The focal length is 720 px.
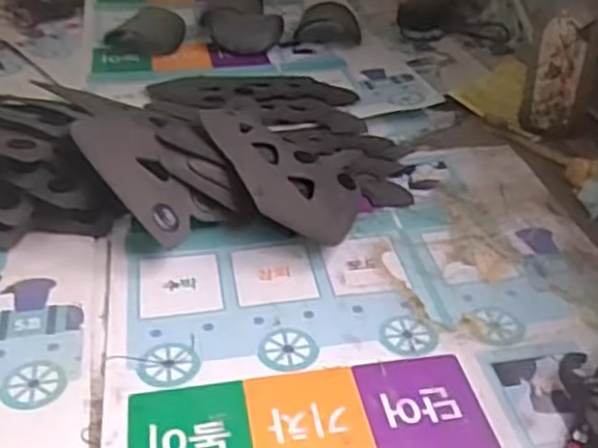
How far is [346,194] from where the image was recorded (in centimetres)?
61.2

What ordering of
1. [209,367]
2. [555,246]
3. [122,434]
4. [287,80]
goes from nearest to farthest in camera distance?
[122,434] < [209,367] < [555,246] < [287,80]

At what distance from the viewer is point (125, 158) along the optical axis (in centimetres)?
56.7

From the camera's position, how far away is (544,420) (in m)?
0.44

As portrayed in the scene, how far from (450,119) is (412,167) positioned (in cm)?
12.4

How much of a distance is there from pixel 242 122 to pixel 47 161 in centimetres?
17.9

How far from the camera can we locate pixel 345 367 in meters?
0.48

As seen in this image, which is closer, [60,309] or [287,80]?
[60,309]

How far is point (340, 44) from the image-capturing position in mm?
956

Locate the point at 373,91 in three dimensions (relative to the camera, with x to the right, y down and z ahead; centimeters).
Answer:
(8.4, -15.0, 81.3)

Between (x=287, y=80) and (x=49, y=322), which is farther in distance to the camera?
(x=287, y=80)

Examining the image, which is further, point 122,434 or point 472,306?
point 472,306

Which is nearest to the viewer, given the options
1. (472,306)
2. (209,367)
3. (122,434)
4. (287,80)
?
(122,434)

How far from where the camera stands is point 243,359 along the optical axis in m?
0.48

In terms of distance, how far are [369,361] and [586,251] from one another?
22.8cm

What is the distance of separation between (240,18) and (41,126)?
41.8 centimetres

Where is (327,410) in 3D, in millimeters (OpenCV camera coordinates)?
(18, 116, 446)

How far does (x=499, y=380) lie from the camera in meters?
0.47

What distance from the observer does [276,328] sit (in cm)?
50.5

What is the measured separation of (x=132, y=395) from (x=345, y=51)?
0.61 metres

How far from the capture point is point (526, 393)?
461 millimetres

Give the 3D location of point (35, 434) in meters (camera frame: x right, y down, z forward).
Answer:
(-0.156, 0.125, 0.428)

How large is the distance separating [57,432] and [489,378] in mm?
273
